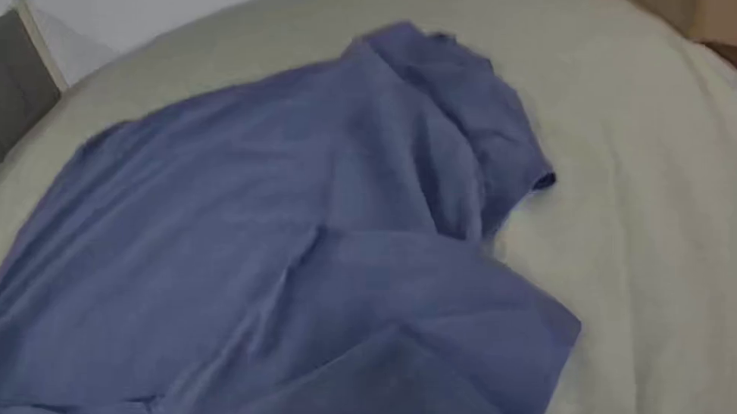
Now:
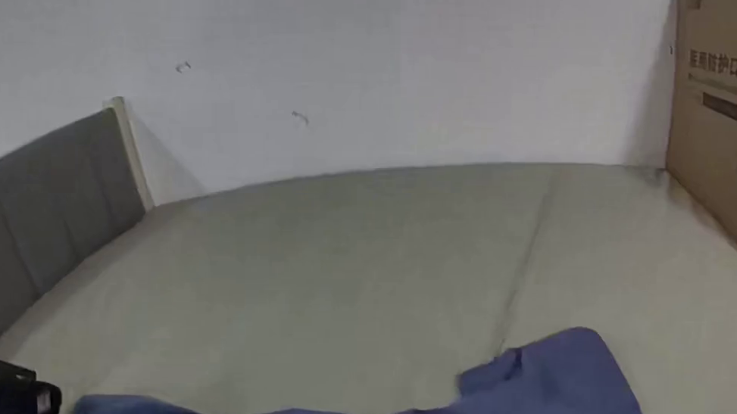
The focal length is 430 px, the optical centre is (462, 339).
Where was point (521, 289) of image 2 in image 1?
hidden
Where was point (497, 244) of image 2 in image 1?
[391, 14]
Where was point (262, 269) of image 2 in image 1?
[170, 83]
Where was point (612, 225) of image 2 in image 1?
out of view
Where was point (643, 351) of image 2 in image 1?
[525, 65]
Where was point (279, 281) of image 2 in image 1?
[185, 85]
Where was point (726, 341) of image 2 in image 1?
[615, 61]
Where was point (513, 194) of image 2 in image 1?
out of view
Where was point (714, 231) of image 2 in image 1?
out of view
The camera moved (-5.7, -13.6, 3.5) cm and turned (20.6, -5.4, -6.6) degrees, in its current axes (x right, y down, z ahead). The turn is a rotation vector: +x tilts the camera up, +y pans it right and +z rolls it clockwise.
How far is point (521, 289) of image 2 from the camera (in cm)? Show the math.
In image 1: hidden, so can't triangulate
Estimated depth ≈ 52.9 cm
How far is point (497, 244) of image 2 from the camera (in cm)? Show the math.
In image 1: (391, 14)
Lens distortion: too large to triangulate
Estimated depth ≈ 63.3 cm
